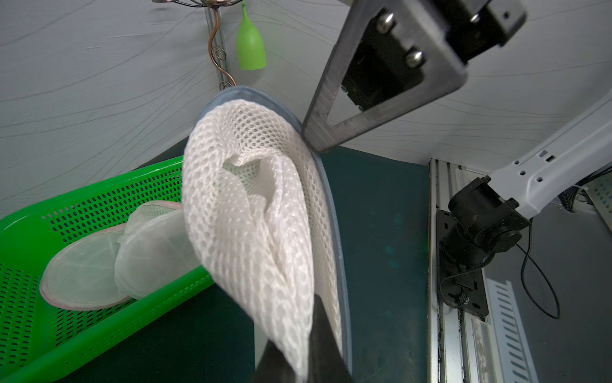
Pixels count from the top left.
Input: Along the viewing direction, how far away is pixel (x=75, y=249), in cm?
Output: Somewhere near 35.4 cm.
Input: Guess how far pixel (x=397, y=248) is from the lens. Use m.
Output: Approximately 0.416 m.
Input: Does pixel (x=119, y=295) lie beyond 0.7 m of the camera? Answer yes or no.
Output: no
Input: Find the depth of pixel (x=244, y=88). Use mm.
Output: Estimated at 118 mm.
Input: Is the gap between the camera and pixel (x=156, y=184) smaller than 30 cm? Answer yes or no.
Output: no
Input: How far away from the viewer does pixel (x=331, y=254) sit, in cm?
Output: 11.0 cm from the camera.
